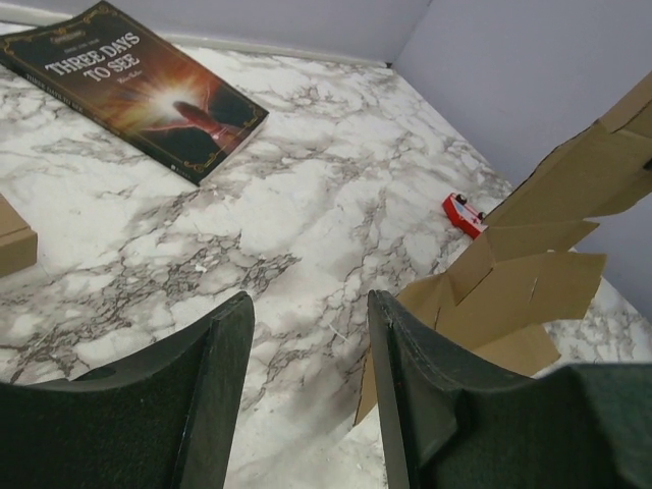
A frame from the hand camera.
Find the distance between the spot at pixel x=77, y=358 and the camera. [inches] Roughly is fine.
around 9in
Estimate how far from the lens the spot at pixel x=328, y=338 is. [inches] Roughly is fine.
around 13in
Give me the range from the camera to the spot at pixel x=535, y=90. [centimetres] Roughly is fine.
around 72cm
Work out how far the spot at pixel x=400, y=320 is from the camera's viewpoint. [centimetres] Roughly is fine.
around 11cm
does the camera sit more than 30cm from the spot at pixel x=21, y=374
no
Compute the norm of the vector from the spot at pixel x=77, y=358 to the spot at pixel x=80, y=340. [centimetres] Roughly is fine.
around 1cm
